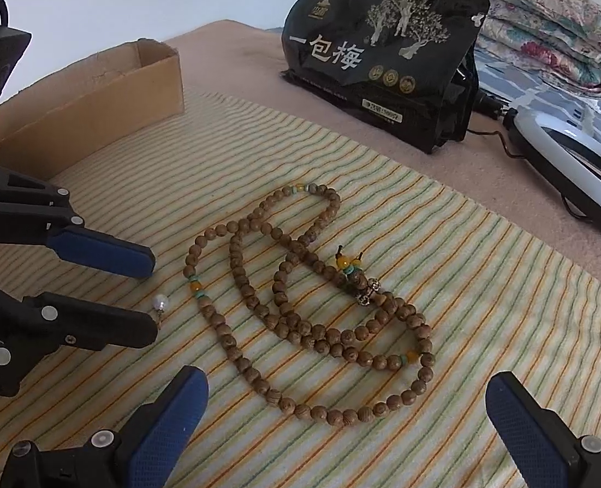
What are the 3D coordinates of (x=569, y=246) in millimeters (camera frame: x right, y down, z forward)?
(205, -3, 198)

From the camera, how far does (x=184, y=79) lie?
39.2 centimetres

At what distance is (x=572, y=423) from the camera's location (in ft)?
0.347

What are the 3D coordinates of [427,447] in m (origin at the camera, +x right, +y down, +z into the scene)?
(0.049, 0.082, 0.110)

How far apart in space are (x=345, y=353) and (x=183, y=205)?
0.139m

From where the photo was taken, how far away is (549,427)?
0.194ft

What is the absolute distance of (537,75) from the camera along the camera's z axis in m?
0.701

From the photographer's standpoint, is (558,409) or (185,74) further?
(185,74)

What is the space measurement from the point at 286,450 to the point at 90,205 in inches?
8.25

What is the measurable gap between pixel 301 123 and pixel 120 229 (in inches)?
6.76

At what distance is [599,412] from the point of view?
0.106 metres

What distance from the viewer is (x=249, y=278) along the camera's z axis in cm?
16.8

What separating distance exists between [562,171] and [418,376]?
0.238m

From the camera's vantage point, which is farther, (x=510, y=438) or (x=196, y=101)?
(x=196, y=101)

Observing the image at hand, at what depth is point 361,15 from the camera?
28.1cm

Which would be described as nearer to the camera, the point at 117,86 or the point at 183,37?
the point at 117,86

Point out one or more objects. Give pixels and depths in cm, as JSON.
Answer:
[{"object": "pearl", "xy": [159, 302], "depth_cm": 15.5}, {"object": "cardboard box", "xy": [122, 95], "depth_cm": 25.0}]

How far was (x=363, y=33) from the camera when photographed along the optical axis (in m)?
0.285
